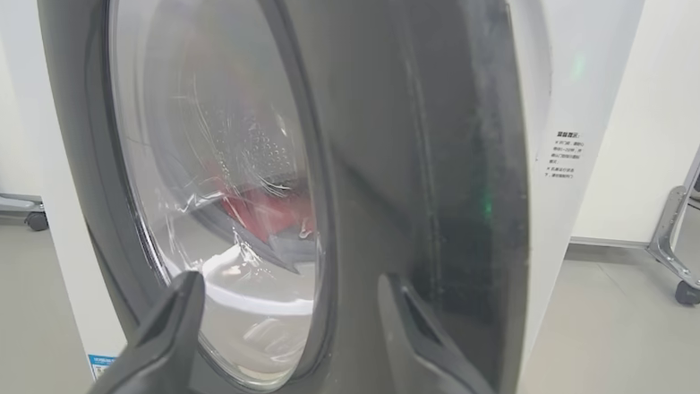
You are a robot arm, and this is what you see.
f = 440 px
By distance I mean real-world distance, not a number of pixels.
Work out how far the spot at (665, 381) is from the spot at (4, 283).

135.0cm

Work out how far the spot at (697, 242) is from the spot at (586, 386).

90.1cm

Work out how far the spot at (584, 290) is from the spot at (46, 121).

111.9cm

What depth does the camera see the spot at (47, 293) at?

85.7cm

